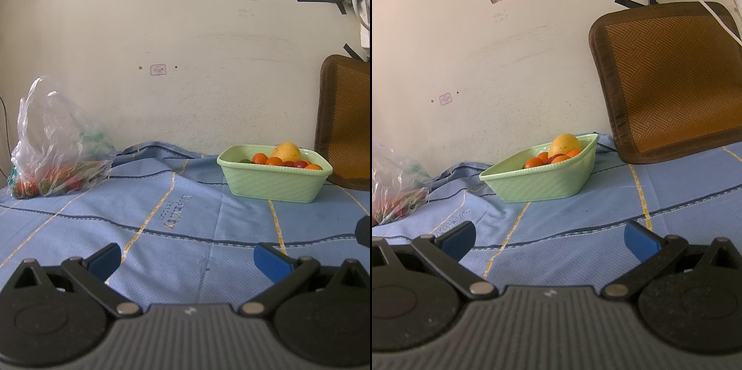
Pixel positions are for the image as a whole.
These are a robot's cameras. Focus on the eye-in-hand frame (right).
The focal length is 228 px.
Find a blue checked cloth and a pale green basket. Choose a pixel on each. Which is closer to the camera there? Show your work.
Blue checked cloth: pixel (691, 193), depth ~ 21.7 cm
Pale green basket: pixel (542, 183), depth ~ 30.7 cm
Comparison: 21.7 < 30.7
Closer: blue checked cloth
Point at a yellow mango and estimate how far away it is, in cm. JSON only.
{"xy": [565, 144], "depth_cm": 38.3}
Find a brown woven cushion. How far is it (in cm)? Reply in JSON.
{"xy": [682, 76], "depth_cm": 37.9}
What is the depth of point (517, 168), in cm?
44.2
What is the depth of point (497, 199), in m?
0.381
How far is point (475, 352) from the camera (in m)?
0.034
